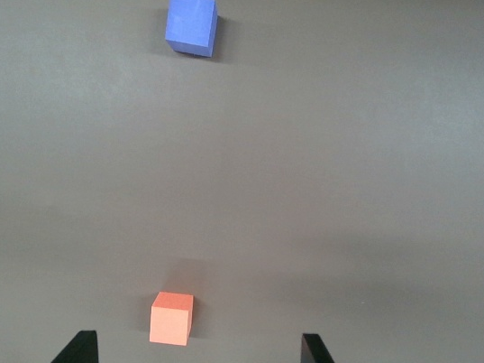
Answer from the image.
If pixel rows were numbered from the bottom of the photo upward, which of the blue block at (192,14) or the orange block at (172,308) would sit on a higher-numbered row?

the blue block

A scanner reads this picture one horizontal line at a time, beginning with the bottom line. Which of the orange block at (172,308) or the blue block at (192,14) does it reach first?

the orange block

